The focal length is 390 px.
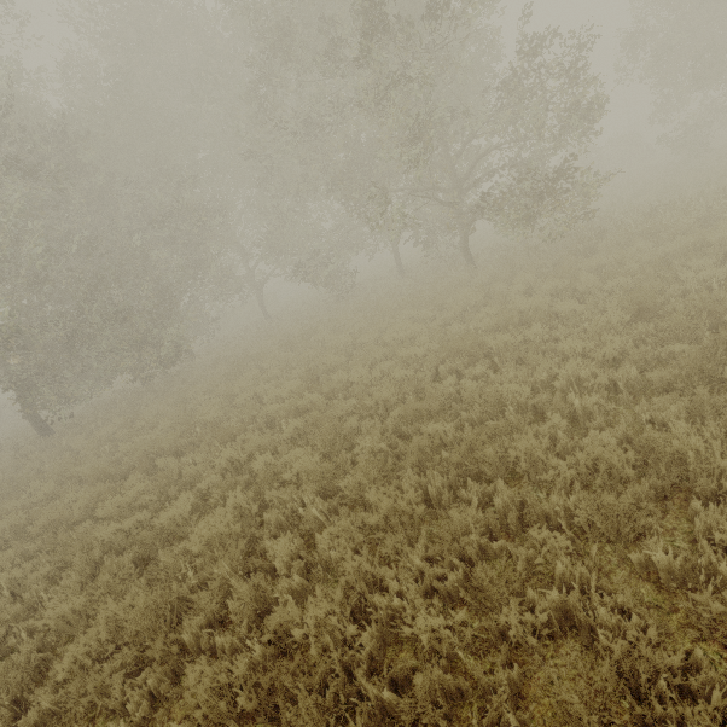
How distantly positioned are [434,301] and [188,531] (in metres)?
9.94

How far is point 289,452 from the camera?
7.01m

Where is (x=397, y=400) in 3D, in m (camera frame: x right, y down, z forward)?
(0.68, 0.72, 7.61)

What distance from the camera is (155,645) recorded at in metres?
4.31

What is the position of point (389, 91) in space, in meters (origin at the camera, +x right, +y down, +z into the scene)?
(0.69, -7.19, 10.05)

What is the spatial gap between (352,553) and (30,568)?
250 inches

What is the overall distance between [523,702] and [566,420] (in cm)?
335

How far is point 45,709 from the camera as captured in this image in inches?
165

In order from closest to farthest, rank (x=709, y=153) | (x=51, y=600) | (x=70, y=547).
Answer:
(x=51, y=600) < (x=70, y=547) < (x=709, y=153)

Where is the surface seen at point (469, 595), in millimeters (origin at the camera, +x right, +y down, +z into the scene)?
(909, 1989, 3338)

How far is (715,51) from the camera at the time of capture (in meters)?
16.1

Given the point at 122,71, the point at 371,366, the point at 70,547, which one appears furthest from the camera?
the point at 122,71

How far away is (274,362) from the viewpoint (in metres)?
13.4

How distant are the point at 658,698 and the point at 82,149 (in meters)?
18.7

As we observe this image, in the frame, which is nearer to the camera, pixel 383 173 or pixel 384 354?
pixel 384 354

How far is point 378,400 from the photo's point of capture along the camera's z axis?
24.1ft

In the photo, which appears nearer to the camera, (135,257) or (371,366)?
(371,366)

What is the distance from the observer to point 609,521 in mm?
3490

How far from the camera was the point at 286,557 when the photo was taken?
4624 millimetres

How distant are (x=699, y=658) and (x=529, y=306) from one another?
296 inches

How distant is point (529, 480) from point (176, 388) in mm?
15155

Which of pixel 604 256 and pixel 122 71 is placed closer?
pixel 604 256

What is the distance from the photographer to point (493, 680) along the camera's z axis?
3.02m
